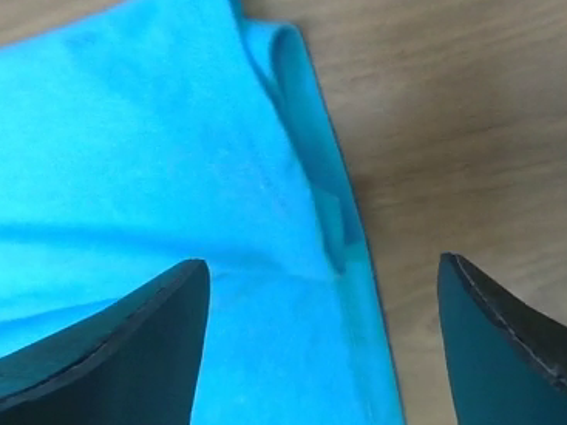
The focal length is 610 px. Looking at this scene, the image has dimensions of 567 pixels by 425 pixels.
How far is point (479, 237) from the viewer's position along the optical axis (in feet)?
0.636

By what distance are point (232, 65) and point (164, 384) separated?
10.7cm

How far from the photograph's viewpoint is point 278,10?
192 millimetres

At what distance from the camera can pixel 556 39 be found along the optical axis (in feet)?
0.574

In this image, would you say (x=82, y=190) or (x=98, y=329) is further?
(x=82, y=190)

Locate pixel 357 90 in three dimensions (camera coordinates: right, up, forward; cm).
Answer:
(2.4, 3.9, 19.2)

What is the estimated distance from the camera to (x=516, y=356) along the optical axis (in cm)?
8.3

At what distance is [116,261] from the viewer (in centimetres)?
21.9

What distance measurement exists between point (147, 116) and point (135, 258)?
0.050m

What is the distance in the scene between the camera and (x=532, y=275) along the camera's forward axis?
193mm

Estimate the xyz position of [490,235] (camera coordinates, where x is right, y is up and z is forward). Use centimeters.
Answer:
(6.7, -0.8, 19.3)

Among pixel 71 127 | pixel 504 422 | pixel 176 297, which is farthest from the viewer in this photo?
pixel 71 127

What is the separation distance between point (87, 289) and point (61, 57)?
0.080m

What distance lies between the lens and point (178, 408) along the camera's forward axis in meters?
0.127

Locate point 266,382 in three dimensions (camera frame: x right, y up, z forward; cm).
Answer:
(-0.6, -6.1, 22.4)

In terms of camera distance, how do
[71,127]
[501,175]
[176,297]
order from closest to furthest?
[176,297] < [501,175] < [71,127]

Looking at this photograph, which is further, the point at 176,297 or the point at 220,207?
the point at 220,207

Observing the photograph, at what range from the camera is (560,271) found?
0.191 meters

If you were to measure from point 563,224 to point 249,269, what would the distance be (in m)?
0.105

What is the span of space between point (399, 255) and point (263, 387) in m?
0.070

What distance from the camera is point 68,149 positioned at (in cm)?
21.1

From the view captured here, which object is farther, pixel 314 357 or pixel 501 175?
pixel 314 357

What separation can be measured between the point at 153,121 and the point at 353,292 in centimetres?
8.7
